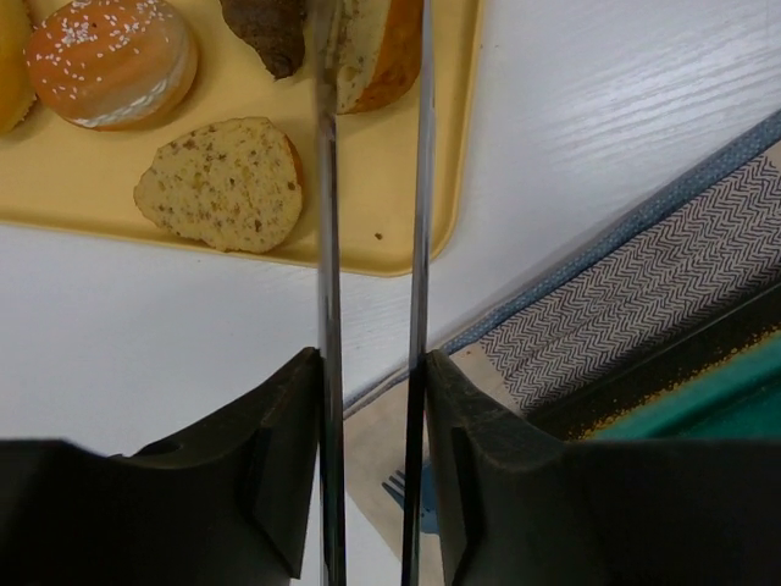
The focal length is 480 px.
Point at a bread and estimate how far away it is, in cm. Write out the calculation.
Pixel: (223, 186)
Endpoints: (218, 123), (218, 249)
Apparent size = 249 − 123 = 126 px
True size ≈ 6.0 cm
Depth = focal length × true size / apparent size = 480 × 6.0 / 126 = 22.9 cm
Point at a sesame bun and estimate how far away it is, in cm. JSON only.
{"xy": [112, 64], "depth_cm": 20.2}
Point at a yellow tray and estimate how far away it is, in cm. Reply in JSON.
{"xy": [68, 177], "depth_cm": 26.7}
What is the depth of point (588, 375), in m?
0.22
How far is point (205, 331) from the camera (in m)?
0.27
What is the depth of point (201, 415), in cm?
28.8
